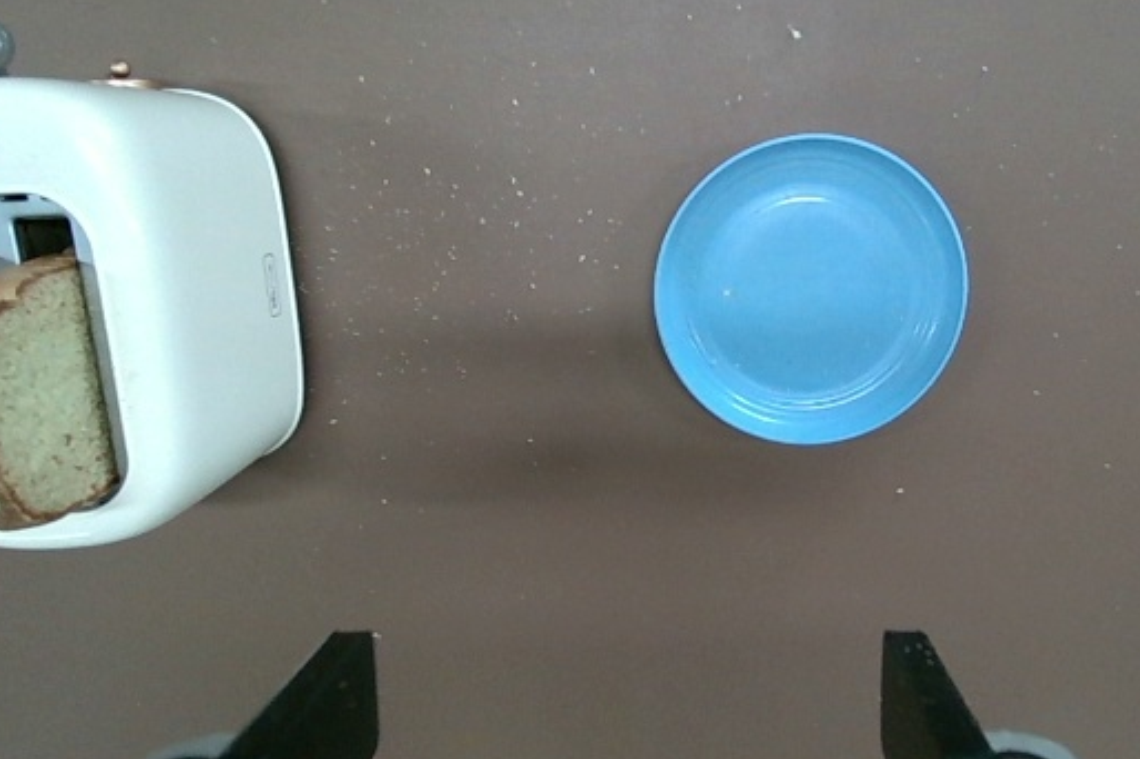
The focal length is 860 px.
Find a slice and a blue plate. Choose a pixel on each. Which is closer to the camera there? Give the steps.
Slice: pixel (41, 436), depth ≈ 36.2 cm
Blue plate: pixel (815, 276), depth ≈ 55.4 cm
Compare the depths: 36.2 < 55.4
Closer: slice
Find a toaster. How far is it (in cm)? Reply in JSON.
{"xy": [143, 176], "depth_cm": 39.3}
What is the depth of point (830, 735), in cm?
63.0
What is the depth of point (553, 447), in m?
0.58
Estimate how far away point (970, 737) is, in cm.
11.5
